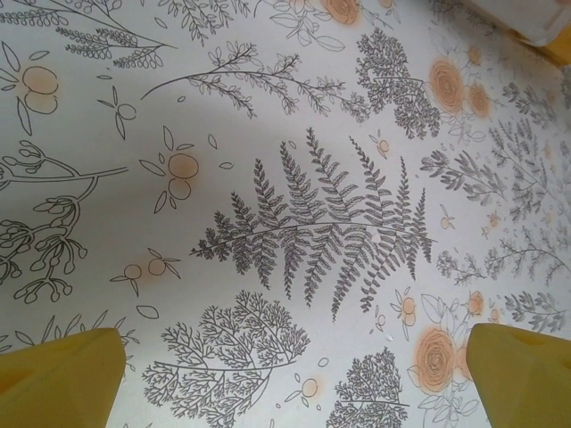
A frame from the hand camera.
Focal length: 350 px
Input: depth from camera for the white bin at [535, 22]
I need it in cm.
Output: 27.2
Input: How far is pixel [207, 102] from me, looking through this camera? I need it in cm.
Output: 15.7
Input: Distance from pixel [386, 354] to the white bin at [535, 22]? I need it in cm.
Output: 28.0
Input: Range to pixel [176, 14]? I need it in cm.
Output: 15.3
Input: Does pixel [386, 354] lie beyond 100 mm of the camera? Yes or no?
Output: yes
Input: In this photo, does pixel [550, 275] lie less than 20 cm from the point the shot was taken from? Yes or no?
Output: no
